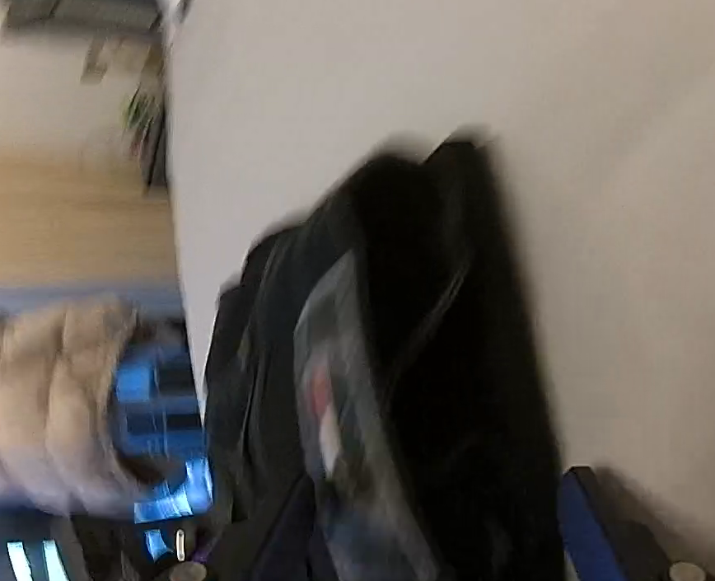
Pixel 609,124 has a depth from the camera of 5 in.
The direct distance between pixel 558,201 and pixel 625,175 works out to 1 in.
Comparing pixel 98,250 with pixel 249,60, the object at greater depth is pixel 98,250.
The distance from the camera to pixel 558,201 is 6 in.
